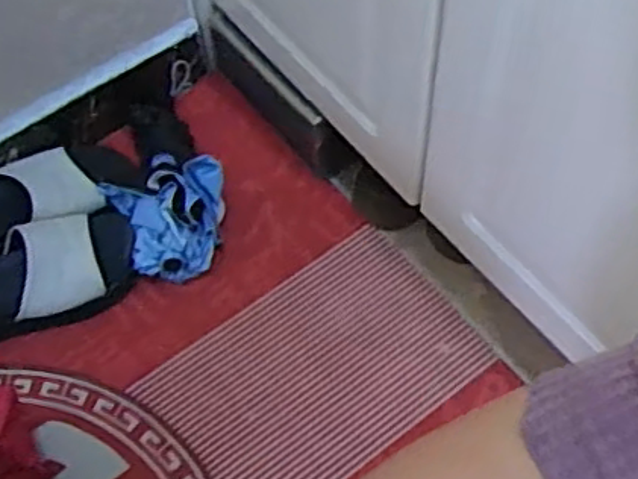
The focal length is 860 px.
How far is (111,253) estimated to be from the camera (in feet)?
2.975

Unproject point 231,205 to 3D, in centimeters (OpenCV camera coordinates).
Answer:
(-10.2, -3.9, 99.8)

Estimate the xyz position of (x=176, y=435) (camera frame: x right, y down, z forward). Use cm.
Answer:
(-14.1, 19.4, 84.0)

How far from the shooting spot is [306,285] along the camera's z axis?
905 millimetres

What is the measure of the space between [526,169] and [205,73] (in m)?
0.514

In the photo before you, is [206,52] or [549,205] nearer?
[549,205]

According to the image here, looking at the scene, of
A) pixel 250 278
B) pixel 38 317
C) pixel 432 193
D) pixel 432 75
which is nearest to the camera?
pixel 432 75

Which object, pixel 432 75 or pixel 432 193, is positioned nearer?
pixel 432 75

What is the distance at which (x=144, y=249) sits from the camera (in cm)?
88.6

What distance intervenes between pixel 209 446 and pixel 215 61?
0.457 m

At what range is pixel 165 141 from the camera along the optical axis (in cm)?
103.7

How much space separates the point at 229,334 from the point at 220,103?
1.041 feet

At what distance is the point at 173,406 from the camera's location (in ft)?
2.802

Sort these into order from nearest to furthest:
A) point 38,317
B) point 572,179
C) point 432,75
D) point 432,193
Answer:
point 572,179
point 432,75
point 432,193
point 38,317

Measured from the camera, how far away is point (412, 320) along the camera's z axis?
2.958 ft

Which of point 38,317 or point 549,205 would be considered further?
point 38,317

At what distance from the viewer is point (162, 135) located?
1032 millimetres

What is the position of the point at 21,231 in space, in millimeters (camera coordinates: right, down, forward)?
(-302, -8, 873)

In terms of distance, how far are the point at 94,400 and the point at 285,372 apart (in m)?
0.193

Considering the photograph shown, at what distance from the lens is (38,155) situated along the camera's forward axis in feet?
3.029

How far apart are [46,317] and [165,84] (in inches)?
12.21

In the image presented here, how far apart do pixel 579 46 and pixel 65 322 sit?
0.592m

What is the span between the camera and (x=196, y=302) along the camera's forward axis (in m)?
0.939
